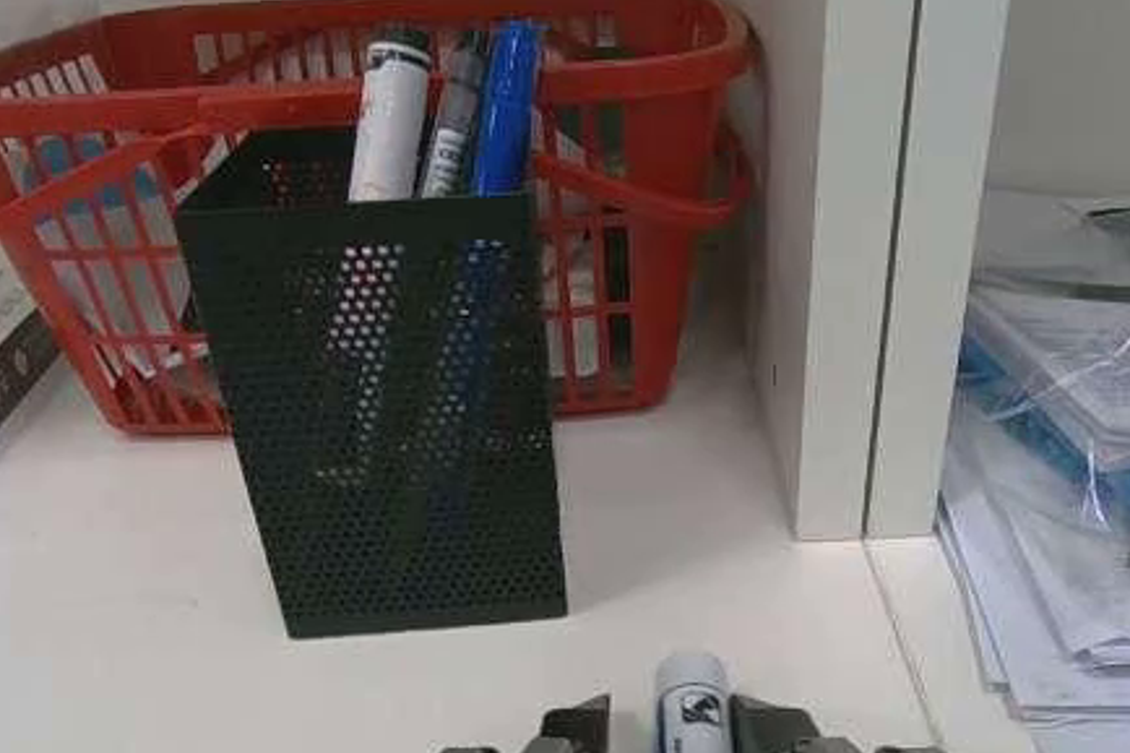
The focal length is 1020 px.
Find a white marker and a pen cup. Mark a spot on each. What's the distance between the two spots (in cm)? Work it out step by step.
White marker: pixel (696, 738), depth ~ 20.0 cm
Pen cup: pixel (371, 326), depth ~ 21.7 cm
Gap in the image plane ~ 10.8 cm
Depth gap = 21.7 - 20.0 = 1.7 cm
Straight-line distance = sqrt(gap in the image plane**2 + depth gap**2) = sqrt(10.8**2 + 1.7**2) = 10.9 cm
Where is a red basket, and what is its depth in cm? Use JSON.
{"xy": [76, 131], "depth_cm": 26.7}
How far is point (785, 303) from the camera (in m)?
0.28
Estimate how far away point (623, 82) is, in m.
0.27
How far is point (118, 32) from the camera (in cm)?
39.8
